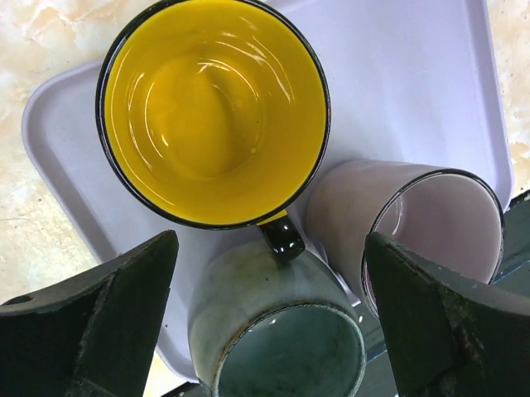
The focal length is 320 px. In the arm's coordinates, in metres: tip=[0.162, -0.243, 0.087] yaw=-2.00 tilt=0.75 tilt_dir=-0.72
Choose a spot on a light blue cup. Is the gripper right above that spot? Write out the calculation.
Light blue cup: at (275, 332)
Going straight down, the gripper lands at: (271, 240)
Offset right in the image ≈ 0.018 m
Offset up in the image ≈ -0.087 m
Image right, in the arm's axes = (cos(yaw), sin(yaw)) = (cos(-2.00), sin(-2.00)) = (-0.416, -0.909)
Image up, in the arm's axes = (-sin(yaw), cos(yaw)) = (0.909, -0.416)
Move = offset right * image right + offset up * image up = 0.018 * (-0.416, -0.909) + (-0.087) * (0.909, -0.416) = (-0.087, 0.020) m
New position = tip + move = (0.162, -0.243) + (-0.087, 0.020) = (0.075, -0.223) m
Length of the move = sqrt((-0.087)^2 + 0.020^2) = 0.089 m
Lined up (within 0.02 m)? 0.089 >= 0.02, so no
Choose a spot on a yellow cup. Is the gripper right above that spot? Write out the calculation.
Yellow cup: at (212, 97)
Going straight down, the gripper lands at: (271, 240)
Offset right in the image ≈ -0.020 m
Offset up in the image ≈ 0.072 m
Image right, in the arm's axes = (cos(yaw), sin(yaw)) = (cos(-2.00), sin(-2.00)) = (-0.416, -0.909)
Image up, in the arm's axes = (-sin(yaw), cos(yaw)) = (0.909, -0.416)
Move = offset right * image right + offset up * image up = -0.020 * (-0.416, -0.909) + 0.072 * (0.909, -0.416) = (0.074, -0.012) m
New position = tip + move = (0.162, -0.243) + (0.074, -0.012) = (0.236, -0.255) m
Length of the move = sqrt(0.074^2 + (-0.012)^2) = 0.075 m
Lined up (within 0.02 m)? 0.075 >= 0.02, so no
